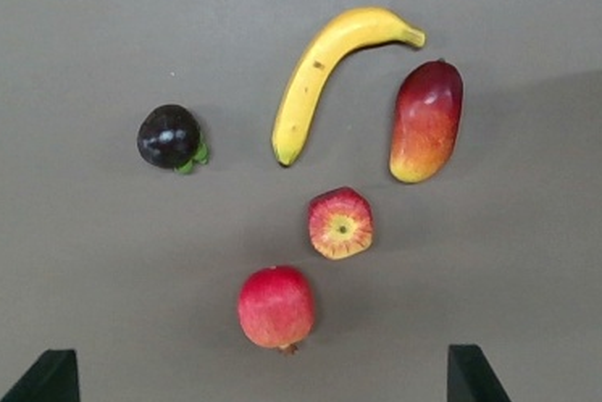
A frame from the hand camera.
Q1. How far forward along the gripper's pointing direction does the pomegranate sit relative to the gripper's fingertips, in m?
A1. Approximately 0.421 metres

